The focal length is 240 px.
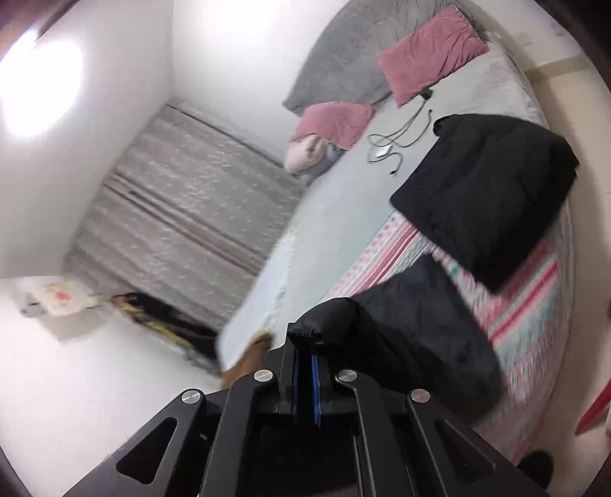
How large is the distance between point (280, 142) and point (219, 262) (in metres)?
1.491

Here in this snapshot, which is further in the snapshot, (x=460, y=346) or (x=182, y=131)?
(x=182, y=131)

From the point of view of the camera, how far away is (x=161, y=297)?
209.4 cm

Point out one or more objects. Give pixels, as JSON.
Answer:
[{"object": "pink striped bedspread", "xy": [526, 298]}]

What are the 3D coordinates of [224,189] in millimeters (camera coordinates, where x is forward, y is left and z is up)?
(2352, 893, 858)

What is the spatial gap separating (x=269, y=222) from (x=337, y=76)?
1676mm

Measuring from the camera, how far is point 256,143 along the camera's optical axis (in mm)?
2462

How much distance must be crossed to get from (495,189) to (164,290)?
8.429 ft

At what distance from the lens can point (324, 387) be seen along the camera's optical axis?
0.077m

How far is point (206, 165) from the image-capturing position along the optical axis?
7.442ft

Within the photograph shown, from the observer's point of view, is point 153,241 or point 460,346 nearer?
point 460,346

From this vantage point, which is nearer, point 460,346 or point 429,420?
point 429,420

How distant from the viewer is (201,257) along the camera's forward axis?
225.6 cm

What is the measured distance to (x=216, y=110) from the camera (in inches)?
86.84

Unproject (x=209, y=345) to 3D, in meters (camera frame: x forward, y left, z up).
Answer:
(2.164, 0.986, -0.778)

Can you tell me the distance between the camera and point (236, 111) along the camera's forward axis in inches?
84.27

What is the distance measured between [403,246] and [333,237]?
1.348 ft

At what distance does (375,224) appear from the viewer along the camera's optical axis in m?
0.650
